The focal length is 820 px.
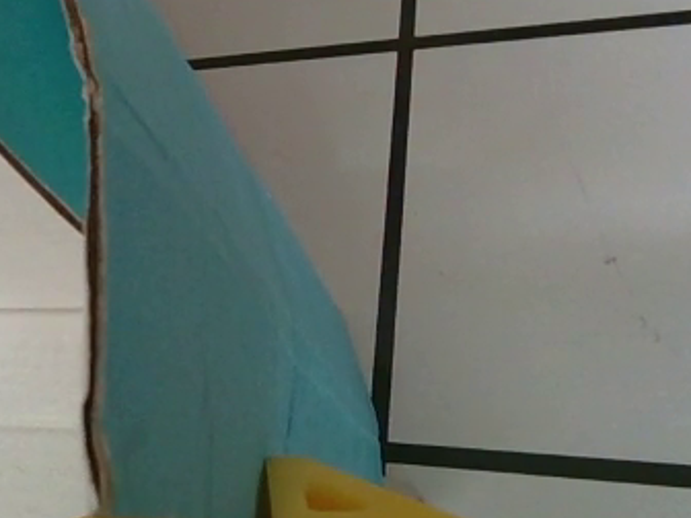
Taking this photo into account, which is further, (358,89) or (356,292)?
(358,89)

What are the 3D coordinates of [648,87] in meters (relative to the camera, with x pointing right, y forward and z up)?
(0.065, 0.184, 0.038)

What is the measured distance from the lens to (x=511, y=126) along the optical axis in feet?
0.616

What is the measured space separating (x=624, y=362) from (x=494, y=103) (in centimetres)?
6.5

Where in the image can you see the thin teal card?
[177,284]

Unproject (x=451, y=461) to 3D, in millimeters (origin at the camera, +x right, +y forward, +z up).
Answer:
(20, 161, -38)

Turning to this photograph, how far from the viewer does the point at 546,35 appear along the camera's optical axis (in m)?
0.196

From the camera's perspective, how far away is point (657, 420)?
156mm

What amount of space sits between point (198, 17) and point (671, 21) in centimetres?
12.1

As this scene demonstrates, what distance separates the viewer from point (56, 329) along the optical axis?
0.631ft

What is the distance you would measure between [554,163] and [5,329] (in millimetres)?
136

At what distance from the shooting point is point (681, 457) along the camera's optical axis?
153 mm

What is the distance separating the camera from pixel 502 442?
160mm

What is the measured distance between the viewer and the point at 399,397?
0.168 metres

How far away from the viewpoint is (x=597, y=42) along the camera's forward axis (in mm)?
192

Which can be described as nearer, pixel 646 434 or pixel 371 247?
pixel 646 434

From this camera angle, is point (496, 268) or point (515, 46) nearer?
point (496, 268)

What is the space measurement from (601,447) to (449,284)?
4.2 centimetres
